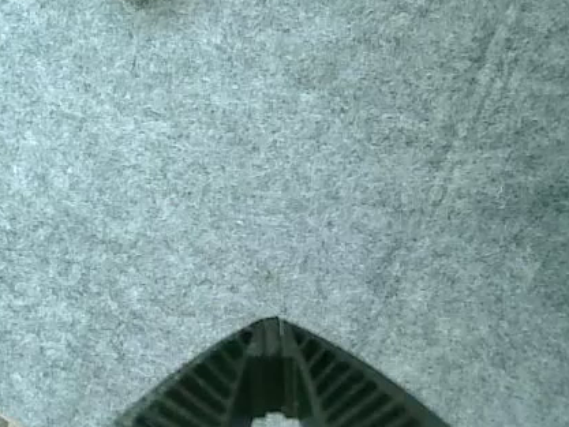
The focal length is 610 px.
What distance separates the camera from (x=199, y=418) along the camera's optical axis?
0.337 feet

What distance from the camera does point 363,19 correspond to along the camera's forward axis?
0.833ft

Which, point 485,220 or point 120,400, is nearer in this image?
point 485,220

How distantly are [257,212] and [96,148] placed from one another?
8.2 cm

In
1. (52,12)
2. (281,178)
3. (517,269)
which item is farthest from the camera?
(52,12)

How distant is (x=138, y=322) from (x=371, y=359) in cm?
10.7

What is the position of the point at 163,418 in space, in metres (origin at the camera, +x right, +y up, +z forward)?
(-0.020, -0.034, 0.102)

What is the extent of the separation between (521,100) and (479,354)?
0.101 meters

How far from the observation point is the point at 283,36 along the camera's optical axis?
26.3 cm

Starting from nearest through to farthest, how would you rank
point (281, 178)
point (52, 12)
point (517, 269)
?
point (517, 269), point (281, 178), point (52, 12)

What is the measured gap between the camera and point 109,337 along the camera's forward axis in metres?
0.286

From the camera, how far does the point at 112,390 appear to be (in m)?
0.286

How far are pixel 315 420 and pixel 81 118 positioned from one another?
226 mm

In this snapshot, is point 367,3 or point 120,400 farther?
point 120,400

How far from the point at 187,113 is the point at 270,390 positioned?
0.176 m

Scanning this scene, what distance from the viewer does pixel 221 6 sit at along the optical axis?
0.270 metres

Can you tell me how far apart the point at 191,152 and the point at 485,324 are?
0.144 meters

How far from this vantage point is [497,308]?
240 mm

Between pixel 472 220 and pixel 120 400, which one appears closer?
pixel 472 220

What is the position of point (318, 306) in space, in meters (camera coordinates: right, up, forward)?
(0.015, -0.039, 0.260)

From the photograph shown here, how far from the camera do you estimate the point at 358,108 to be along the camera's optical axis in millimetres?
255

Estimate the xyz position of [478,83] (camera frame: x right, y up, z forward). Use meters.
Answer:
(0.077, 0.051, 0.242)

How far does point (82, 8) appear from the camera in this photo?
0.942 ft
